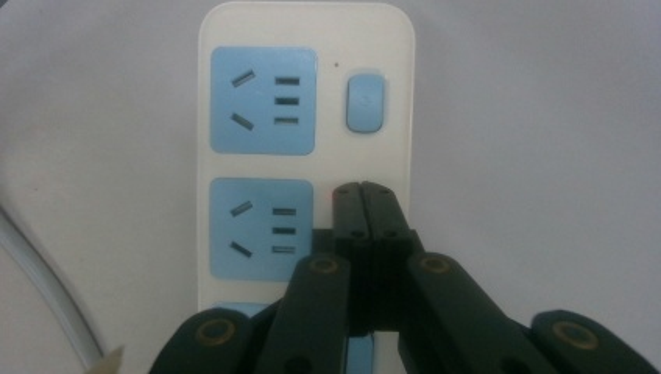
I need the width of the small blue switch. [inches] 0.4in
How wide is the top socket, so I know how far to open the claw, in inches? 1.3in
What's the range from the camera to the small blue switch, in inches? 4.2in
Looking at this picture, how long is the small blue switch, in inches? 0.7in
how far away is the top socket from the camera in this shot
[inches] 4.3in
